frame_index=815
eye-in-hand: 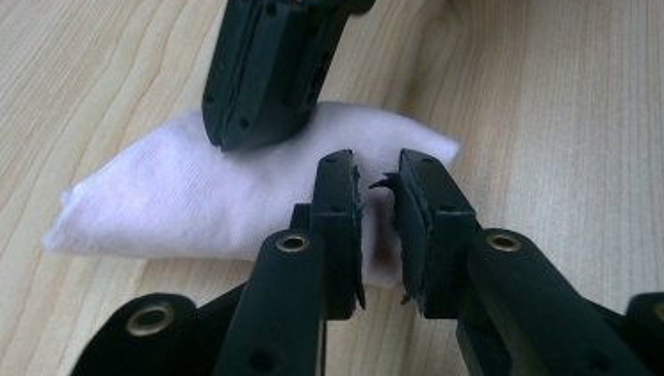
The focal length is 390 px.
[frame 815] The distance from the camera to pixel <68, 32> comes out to 19.0 cm.
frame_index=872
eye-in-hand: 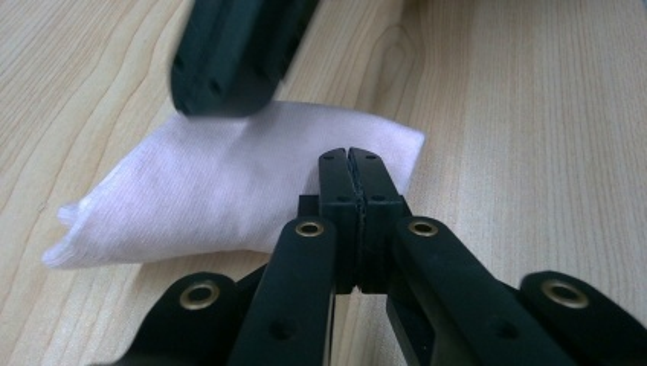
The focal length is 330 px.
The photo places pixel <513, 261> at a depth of 11.0 cm.
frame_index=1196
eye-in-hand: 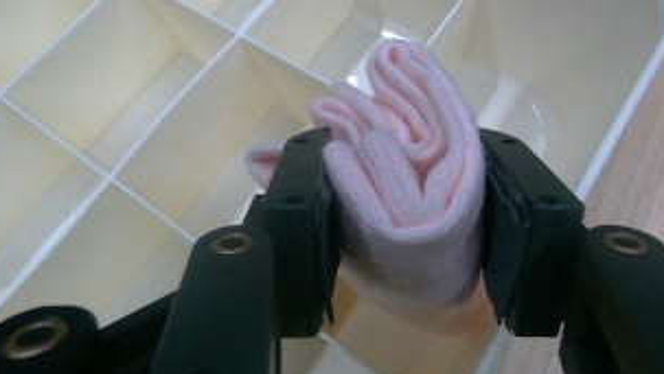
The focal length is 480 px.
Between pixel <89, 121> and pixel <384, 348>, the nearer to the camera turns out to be pixel <384, 348>.
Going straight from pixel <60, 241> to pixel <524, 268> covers 13.5 cm.
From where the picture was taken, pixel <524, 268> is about 7.5 cm away.
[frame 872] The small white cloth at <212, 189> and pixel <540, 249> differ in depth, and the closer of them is the small white cloth at <212, 189>.
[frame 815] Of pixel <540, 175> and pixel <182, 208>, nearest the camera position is pixel <182, 208>.
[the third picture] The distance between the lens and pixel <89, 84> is 19.4 cm.
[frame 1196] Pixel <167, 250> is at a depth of 19.1 cm.
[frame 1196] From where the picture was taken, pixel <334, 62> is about 21.1 cm away.
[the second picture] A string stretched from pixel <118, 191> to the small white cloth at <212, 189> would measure 2.3 cm.
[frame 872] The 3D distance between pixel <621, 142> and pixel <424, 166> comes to 7.9 cm.
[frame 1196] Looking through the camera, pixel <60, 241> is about 14.9 cm away.
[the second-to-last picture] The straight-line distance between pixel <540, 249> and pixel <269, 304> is 10.4 cm.
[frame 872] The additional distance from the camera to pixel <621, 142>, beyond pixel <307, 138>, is 3.4 cm.
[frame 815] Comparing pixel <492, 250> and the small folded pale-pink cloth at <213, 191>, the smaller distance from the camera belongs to pixel <492, 250>.
